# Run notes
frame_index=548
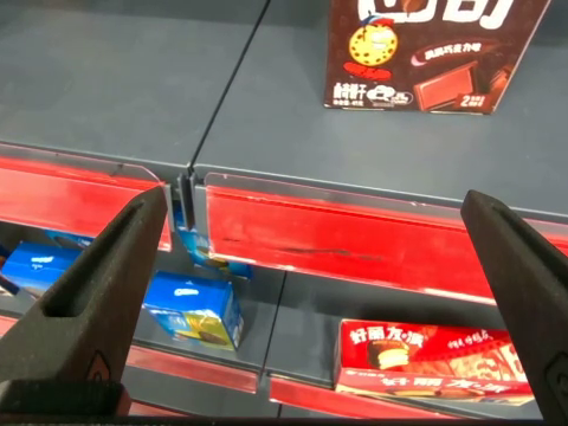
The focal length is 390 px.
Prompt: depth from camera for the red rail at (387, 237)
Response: 7.6 inches.

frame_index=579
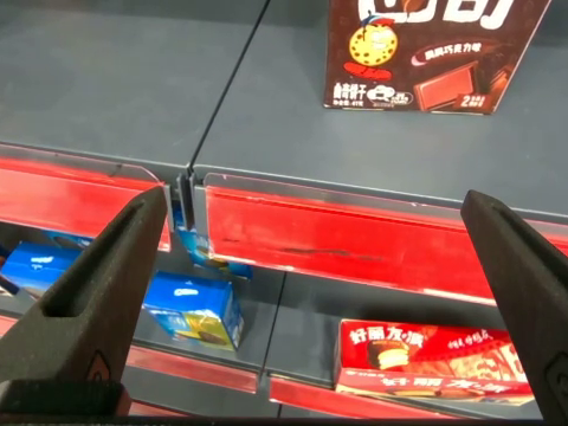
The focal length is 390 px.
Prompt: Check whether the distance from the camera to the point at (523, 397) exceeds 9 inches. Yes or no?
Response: Yes.

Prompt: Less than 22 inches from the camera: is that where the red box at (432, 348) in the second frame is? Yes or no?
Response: Yes.

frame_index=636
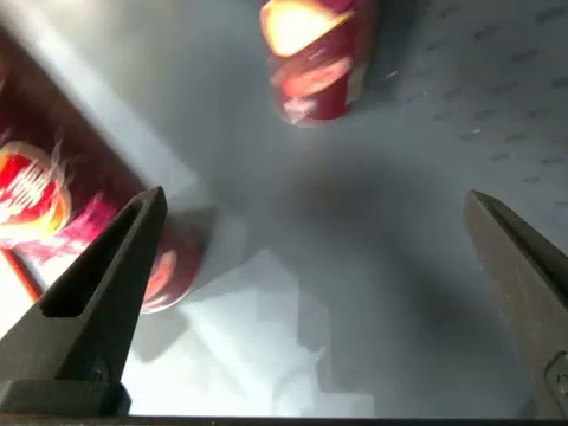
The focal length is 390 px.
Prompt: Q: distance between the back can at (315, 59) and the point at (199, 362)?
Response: 8.5 inches.

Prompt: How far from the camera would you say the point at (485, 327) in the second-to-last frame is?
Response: 21.4 inches.

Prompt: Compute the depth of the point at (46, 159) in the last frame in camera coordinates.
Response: 5.1 inches.

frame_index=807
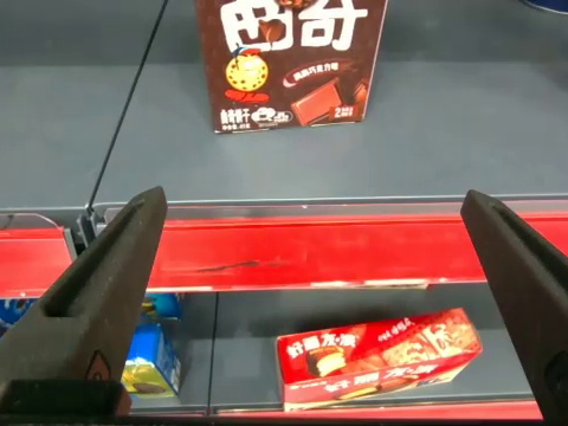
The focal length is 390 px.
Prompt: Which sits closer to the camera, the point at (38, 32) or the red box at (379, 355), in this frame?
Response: The point at (38, 32).

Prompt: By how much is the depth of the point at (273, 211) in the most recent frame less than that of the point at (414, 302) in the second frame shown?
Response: 14.4 inches.

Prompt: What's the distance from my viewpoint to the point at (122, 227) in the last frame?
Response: 3.9 inches.

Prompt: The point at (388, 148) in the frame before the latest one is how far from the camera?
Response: 11.9 inches.

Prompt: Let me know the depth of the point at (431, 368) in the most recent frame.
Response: 18.8 inches.

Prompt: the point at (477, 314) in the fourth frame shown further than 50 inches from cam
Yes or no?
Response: No.

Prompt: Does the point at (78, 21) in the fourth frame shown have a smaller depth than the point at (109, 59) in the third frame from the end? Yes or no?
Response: No.

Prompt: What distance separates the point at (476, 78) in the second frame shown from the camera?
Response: 7.6 inches.

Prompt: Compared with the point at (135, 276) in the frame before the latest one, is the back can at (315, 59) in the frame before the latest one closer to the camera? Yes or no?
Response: No.

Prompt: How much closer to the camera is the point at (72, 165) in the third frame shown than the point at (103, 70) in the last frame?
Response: 5.4 inches.

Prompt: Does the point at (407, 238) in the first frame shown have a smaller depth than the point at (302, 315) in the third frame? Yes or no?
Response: Yes.

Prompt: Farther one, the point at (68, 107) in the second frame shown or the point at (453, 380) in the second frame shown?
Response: The point at (453, 380) in the second frame shown.

